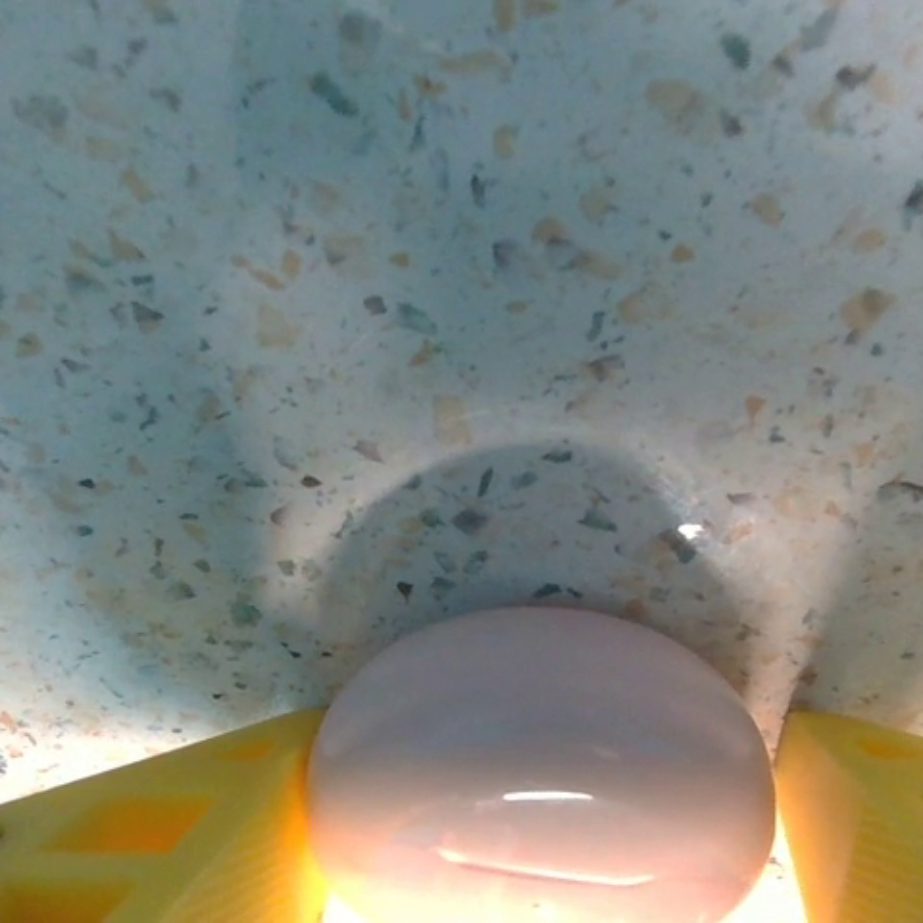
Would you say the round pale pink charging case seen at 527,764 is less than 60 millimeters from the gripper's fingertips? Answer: Yes.
